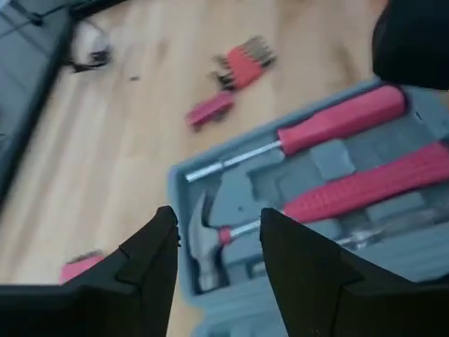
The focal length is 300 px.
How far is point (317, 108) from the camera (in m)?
0.236
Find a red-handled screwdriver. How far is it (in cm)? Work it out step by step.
Pixel: (305, 136)
Edges: (187, 180), (403, 96)
Apparent size = √((403 − 187)² + (180 − 96)²) = 232 px
True size ≈ 17.3 cm
Distance from the camera = focal length × true size / apparent size = 300 × 17.3 / 232 = 22.4 cm
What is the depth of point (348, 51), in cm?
27.5
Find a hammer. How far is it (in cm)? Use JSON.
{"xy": [208, 245], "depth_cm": 22.5}
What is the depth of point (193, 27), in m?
0.402
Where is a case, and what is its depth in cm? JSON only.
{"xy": [332, 160], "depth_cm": 21.5}
